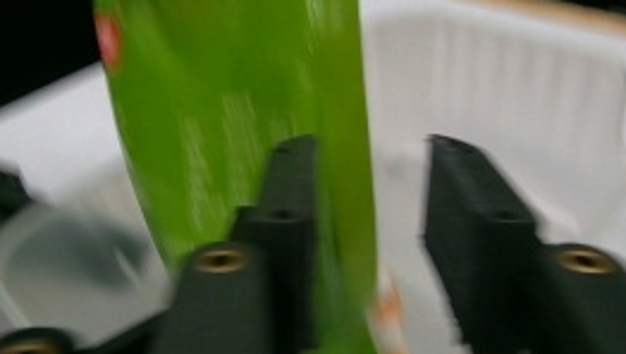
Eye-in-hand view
Guess how far the container at pixel (x=538, y=101) is from the lens. A rough figure will do. I'd say 24 centimeters.
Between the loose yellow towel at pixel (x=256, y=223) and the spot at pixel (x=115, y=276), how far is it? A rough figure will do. I don't see any loose yellow towel in this image.
what is distance between the spot at pixel (x=603, y=209) and the spot at pixel (x=41, y=290)
A rough figure will do. Approximately 24 centimeters.
